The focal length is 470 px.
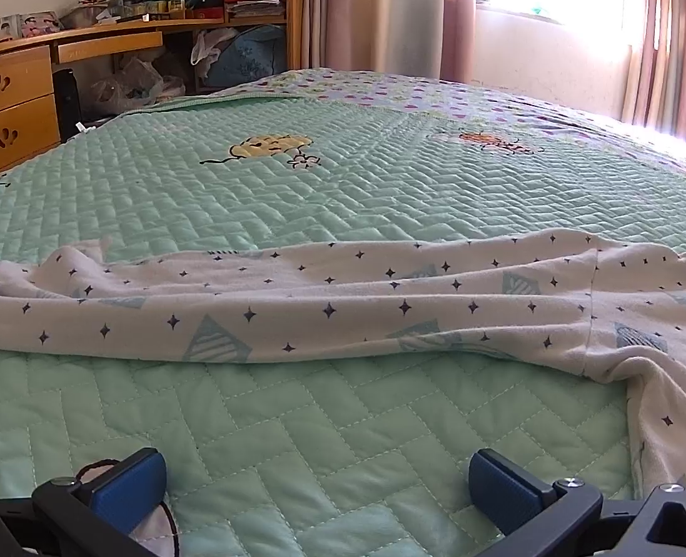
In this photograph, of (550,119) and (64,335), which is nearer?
(64,335)

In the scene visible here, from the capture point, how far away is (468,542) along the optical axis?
113 millimetres

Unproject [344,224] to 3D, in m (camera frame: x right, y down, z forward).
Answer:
(0.001, -0.035, 0.301)

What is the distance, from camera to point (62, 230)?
291 millimetres

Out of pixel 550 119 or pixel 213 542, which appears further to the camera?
pixel 550 119

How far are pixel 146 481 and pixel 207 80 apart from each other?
7.116 feet

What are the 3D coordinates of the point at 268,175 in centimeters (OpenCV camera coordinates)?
(-6.1, -8.7, 38.4)

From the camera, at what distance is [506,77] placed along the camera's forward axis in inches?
83.12

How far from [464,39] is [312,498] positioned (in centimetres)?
231.6

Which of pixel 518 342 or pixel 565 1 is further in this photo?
pixel 565 1

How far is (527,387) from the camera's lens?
170 millimetres

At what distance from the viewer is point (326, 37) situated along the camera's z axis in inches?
80.40

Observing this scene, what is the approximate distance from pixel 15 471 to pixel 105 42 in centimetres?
157.8

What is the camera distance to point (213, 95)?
2.679ft

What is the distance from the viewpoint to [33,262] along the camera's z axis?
0.815ft

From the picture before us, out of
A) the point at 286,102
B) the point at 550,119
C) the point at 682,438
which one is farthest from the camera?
the point at 550,119

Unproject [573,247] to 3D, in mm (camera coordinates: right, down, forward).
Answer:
(147, -24, 273)

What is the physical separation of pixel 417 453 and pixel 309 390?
46mm

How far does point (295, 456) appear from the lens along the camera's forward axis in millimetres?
139

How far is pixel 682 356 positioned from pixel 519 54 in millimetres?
2331

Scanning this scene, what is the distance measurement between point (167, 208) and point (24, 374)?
18.4 cm

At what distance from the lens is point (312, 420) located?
0.502 feet

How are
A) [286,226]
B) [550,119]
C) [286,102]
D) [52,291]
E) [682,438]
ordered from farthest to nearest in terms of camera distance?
[550,119]
[286,102]
[286,226]
[52,291]
[682,438]
